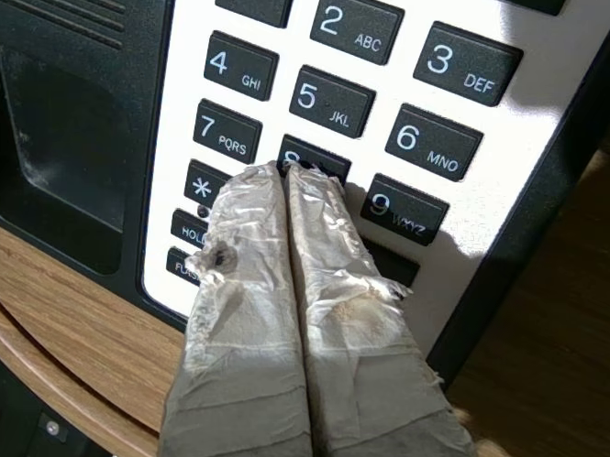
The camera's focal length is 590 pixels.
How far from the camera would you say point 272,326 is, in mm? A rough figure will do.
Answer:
84
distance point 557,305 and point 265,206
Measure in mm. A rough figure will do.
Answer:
85
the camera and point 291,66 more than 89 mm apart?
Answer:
Yep
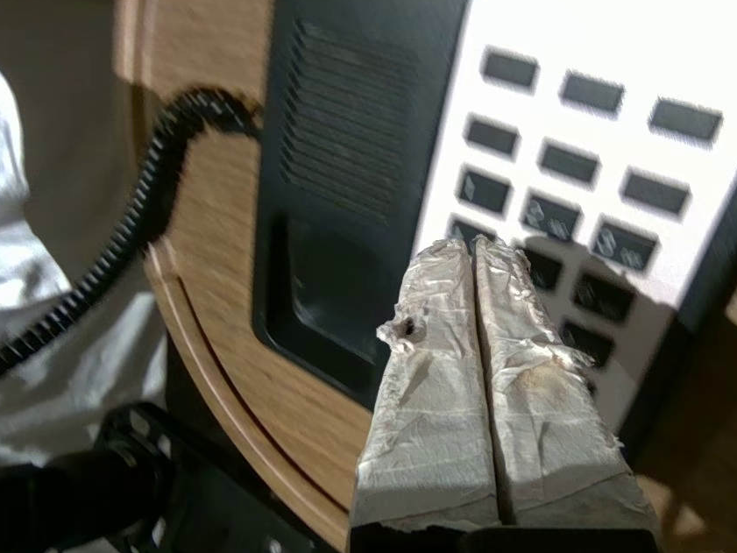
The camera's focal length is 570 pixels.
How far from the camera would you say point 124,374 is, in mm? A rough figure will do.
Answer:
714
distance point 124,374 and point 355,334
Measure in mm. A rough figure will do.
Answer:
584
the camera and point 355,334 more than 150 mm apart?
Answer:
Yep
